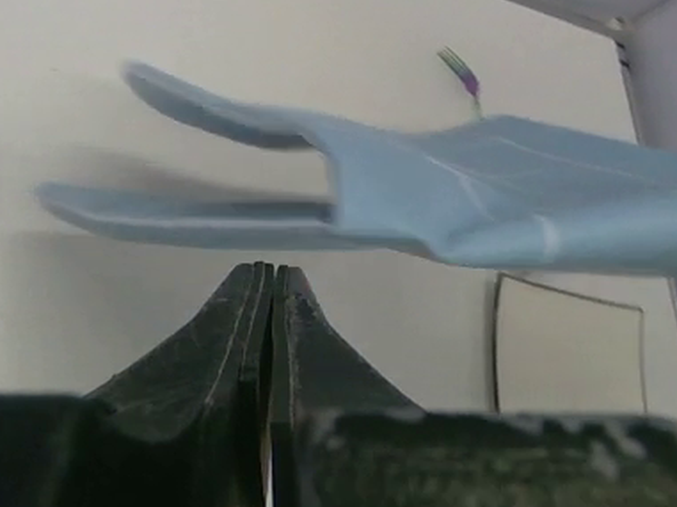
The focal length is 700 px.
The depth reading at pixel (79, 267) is 48.9 centimetres.
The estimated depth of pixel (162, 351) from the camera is 9.5 centimetres.
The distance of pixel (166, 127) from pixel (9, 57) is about 12.8 centimetres.
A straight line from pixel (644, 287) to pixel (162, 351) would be 84.4 centimetres long.
